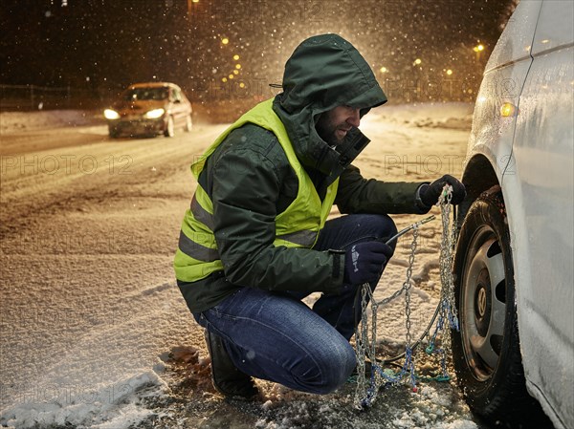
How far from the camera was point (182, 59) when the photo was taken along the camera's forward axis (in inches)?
1766

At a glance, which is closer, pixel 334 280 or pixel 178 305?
pixel 334 280

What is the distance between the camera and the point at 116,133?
1420 centimetres

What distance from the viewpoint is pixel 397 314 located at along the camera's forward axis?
316 cm

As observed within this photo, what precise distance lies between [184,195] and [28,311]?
11.1 ft

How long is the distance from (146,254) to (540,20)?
3344 millimetres

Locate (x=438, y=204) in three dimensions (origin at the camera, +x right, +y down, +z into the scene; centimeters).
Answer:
(63, -4, 241)

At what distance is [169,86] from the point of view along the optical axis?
14891mm

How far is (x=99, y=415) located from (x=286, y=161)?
4.13 ft

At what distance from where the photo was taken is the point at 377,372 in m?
2.33

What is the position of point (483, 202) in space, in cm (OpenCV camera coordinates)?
(73, -5, 216)

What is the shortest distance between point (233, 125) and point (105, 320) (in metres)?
1.62

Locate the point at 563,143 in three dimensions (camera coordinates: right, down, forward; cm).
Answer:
(69, -18, 145)

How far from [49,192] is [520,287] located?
6454mm

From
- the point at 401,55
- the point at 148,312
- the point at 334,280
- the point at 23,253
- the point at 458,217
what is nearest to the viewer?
the point at 334,280

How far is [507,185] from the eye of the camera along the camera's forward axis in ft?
6.04

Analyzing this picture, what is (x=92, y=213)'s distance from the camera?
5918mm

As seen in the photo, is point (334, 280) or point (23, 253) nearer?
point (334, 280)

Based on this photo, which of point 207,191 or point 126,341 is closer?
point 207,191

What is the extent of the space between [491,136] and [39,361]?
88.5 inches

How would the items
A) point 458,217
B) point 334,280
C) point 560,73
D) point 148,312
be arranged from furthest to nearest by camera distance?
point 148,312, point 458,217, point 334,280, point 560,73

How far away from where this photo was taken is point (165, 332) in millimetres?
3029

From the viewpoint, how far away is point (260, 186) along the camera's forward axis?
2.03 meters
